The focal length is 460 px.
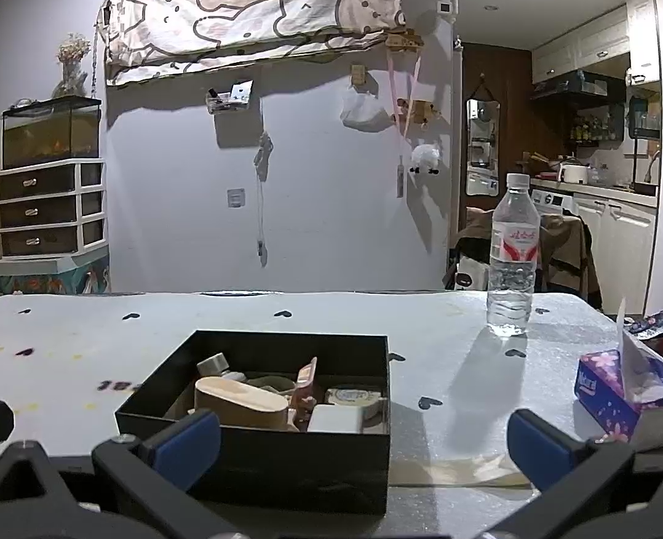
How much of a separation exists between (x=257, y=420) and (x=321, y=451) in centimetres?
8.7

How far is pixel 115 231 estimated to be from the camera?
1421mm

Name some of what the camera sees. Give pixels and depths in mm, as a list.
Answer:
- wood block (241, 400): 355 mm

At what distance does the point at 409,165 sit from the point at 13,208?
124.4cm

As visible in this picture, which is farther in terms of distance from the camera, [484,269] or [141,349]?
[484,269]

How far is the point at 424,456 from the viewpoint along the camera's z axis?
34.8 centimetres

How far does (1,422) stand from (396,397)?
36.8 cm

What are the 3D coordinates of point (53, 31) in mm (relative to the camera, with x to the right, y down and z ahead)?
(-1007, -860, 1253)

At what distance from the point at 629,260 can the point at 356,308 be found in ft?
6.004

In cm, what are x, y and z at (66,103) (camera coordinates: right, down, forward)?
(-80.2, -50.6, 114.9)

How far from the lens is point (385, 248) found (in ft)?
4.577

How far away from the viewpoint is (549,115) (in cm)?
313.7

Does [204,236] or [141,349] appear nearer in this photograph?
[141,349]

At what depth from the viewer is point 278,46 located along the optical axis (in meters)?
1.234

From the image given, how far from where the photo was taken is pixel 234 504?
0.292 meters

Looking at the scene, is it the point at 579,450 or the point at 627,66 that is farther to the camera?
the point at 627,66

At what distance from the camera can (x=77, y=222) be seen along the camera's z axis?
1.207 metres

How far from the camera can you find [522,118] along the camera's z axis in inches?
124.64
